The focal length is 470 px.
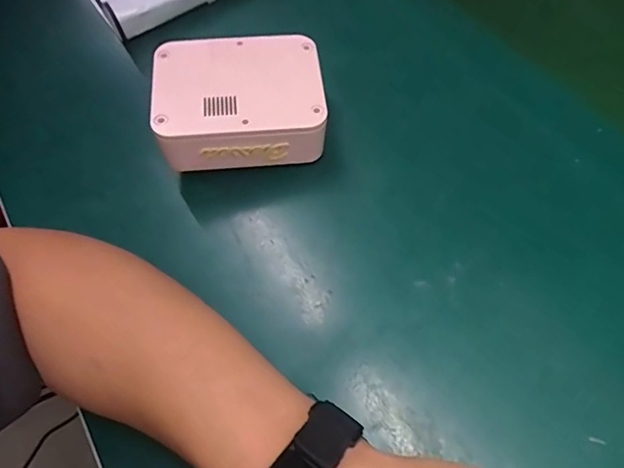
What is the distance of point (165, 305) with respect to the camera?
253 mm

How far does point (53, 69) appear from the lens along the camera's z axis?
0.911 ft

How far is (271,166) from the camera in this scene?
373 millimetres

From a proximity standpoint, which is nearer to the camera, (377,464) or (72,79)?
(377,464)

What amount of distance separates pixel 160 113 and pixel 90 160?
0.17 m

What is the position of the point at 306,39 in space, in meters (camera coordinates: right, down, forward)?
(-0.005, -0.157, 0.378)

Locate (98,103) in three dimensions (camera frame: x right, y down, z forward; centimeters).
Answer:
(-17.7, -10.8, 38.9)

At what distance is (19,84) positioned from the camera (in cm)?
24.8

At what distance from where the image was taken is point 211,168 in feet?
1.20

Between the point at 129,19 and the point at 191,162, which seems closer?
the point at 191,162

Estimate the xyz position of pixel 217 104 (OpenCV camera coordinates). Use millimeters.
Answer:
(-68, -94, 339)

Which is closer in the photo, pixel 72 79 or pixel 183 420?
pixel 183 420

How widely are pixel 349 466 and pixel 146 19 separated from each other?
0.42 m

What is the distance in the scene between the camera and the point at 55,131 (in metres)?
0.38

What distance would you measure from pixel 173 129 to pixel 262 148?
6.5 centimetres

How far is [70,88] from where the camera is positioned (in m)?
0.32

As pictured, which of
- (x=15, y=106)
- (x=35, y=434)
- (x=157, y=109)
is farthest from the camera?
(x=35, y=434)

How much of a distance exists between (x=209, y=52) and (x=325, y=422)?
0.938 ft

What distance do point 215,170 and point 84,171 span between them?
197 mm

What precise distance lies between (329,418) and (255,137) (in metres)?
0.20

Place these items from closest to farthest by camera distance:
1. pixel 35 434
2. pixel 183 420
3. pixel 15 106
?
pixel 183 420 → pixel 15 106 → pixel 35 434

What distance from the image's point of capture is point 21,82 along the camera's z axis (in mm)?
250

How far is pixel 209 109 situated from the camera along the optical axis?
338 millimetres
